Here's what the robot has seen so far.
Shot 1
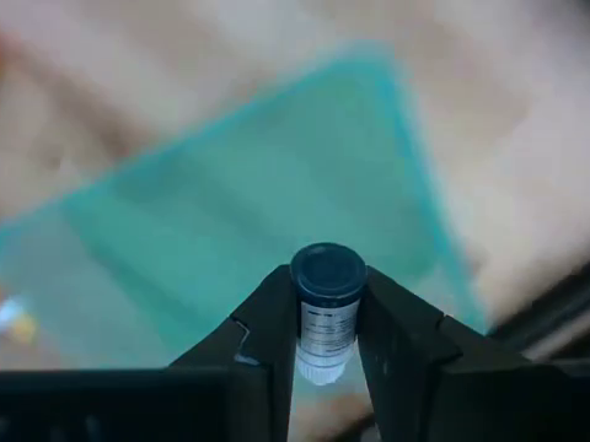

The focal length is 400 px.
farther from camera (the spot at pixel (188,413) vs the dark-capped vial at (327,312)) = dark-capped vial at (327,312)
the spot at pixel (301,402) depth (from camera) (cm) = 37.1
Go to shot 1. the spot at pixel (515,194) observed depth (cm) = 26.1
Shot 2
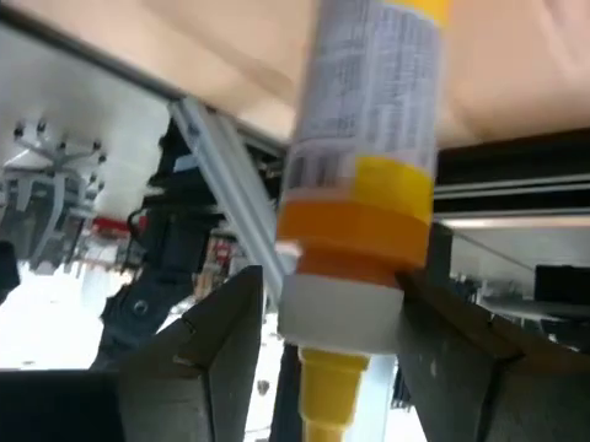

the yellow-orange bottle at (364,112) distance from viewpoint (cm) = 9.2
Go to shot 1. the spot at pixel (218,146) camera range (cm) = 26.0
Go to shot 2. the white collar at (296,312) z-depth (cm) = 9.0
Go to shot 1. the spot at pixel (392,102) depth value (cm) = 23.9
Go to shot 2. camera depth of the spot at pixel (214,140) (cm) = 20.7
